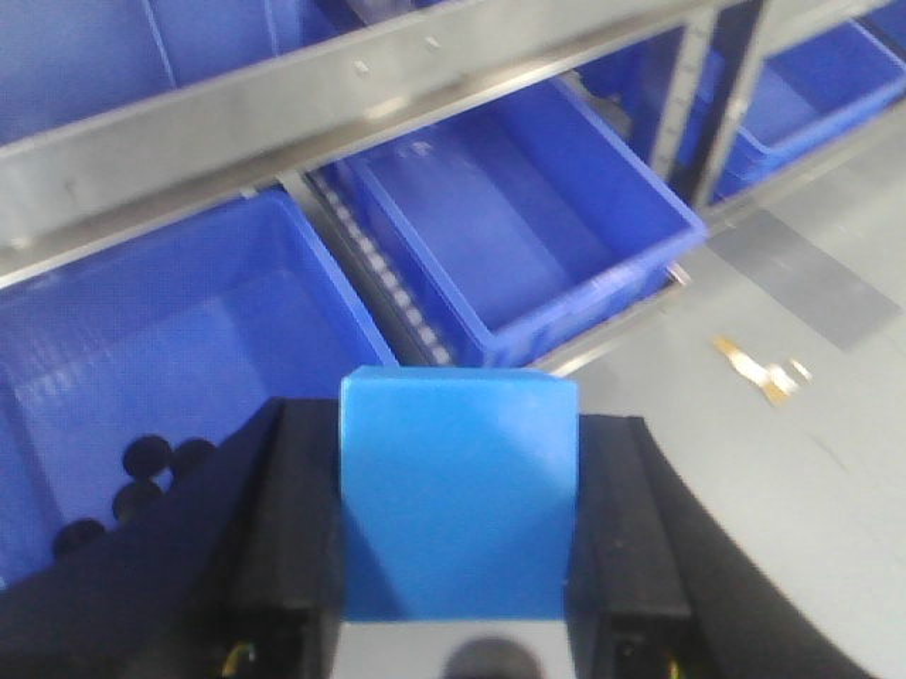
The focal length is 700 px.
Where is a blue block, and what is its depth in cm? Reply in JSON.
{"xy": [457, 466], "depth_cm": 10.8}
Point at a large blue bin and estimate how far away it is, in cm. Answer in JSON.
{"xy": [167, 333], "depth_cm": 95.4}
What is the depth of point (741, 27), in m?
0.910
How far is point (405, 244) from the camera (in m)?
0.872
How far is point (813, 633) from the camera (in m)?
0.073
